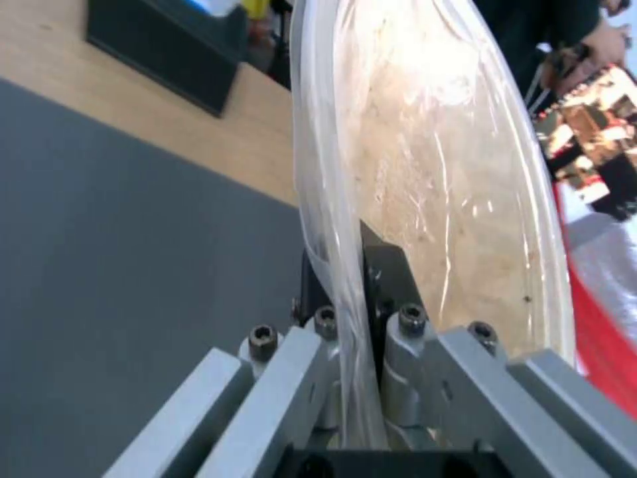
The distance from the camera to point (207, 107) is 0.497 m.
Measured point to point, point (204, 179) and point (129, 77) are 0.155 m apart.
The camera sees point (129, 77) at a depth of 0.458 m.
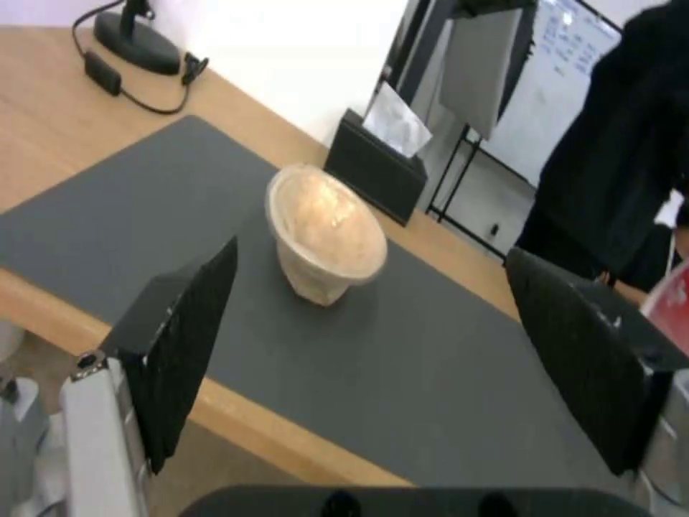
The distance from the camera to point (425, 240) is 0.749 m.
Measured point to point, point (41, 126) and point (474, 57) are 1.843 m apart.
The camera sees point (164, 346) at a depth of 0.085 m.
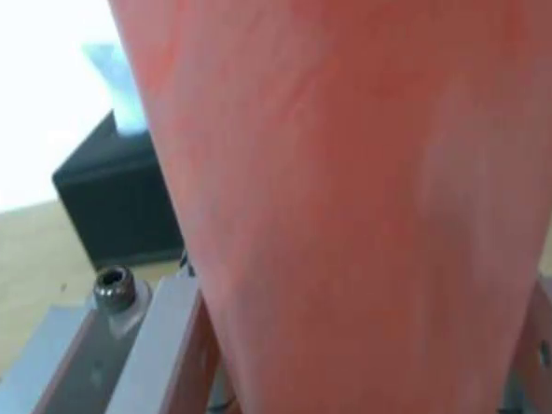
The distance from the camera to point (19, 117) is 0.628 m.
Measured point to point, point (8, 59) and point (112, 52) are 0.273 m apart.
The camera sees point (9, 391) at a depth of 0.071 m.
